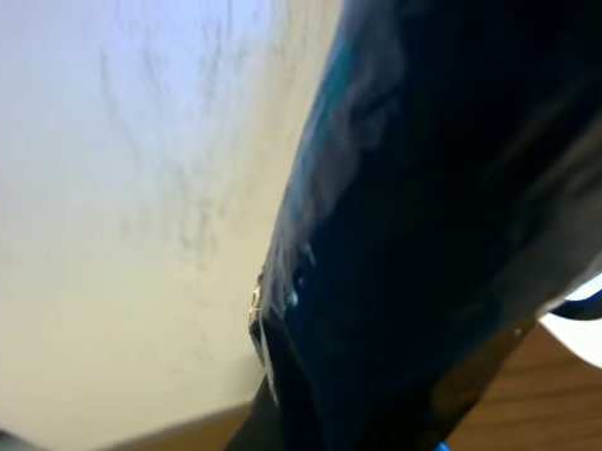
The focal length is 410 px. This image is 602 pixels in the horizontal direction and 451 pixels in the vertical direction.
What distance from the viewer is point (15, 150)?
0.148 meters

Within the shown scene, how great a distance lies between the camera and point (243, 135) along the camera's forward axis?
170 millimetres

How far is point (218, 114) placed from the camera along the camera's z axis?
15.7cm

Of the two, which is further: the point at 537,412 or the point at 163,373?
the point at 163,373

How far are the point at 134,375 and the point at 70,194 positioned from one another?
289mm

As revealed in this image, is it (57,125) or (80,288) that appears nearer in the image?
(57,125)

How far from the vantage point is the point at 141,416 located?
54.6 cm

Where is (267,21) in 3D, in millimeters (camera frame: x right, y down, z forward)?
(-11, -66, 132)

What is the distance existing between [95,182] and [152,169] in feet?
0.080

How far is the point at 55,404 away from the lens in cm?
41.4

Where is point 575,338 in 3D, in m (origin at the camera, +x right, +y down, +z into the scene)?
(0.073, 0.030, 0.104)

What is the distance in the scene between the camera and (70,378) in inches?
14.49

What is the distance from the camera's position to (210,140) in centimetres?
16.8

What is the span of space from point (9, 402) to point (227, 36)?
403 mm

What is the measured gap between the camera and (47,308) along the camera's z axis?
0.253 m

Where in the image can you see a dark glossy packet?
(462,214)

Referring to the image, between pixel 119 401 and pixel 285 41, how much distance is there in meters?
0.461
